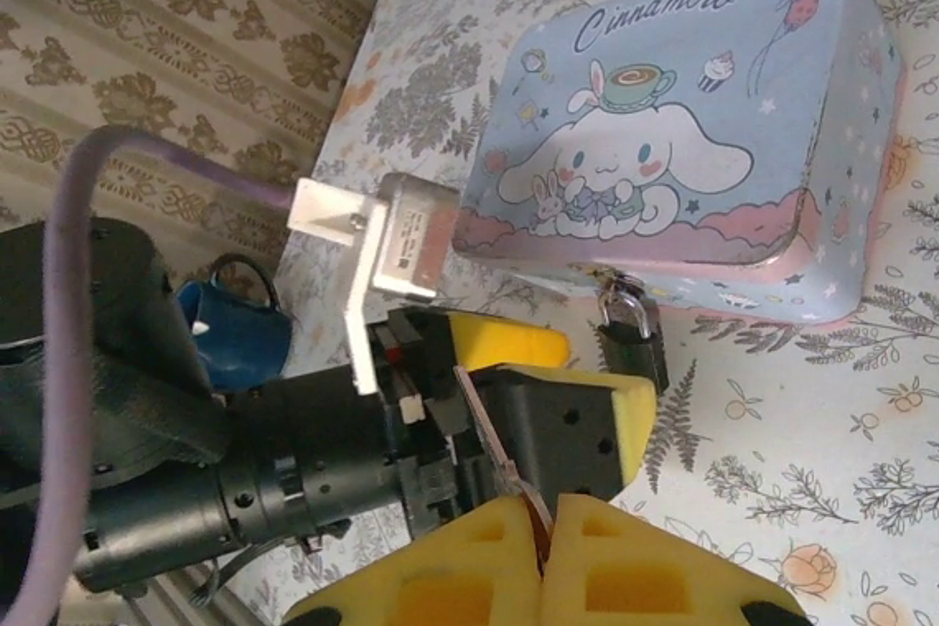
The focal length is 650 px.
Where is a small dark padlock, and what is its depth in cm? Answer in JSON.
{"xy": [631, 335], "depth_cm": 28.6}
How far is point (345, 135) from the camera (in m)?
0.641
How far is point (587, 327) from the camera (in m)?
0.340
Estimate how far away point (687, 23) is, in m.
0.257
